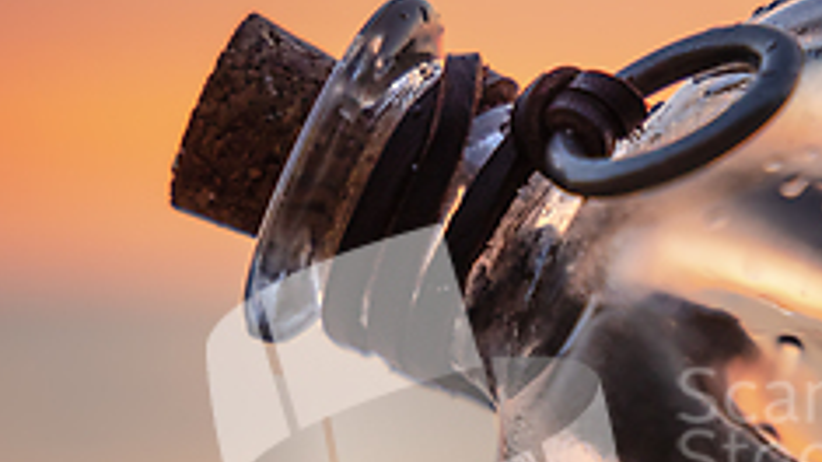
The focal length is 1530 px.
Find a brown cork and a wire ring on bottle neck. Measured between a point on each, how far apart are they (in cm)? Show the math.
Brown cork: at (246, 124), depth ≈ 14.1 cm
Wire ring on bottle neck: at (701, 141), depth ≈ 12.3 cm
Gap in the image plane ≈ 4.1 cm
Depth gap = 14.1 − 12.3 = 1.8 cm
Straight-line distance = √(gap in the image plane² + depth gap²) = √(4.1² + 1.8²) = 4.5 cm
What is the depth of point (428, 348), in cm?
13.2
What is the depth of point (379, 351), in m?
0.132
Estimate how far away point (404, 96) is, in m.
0.134
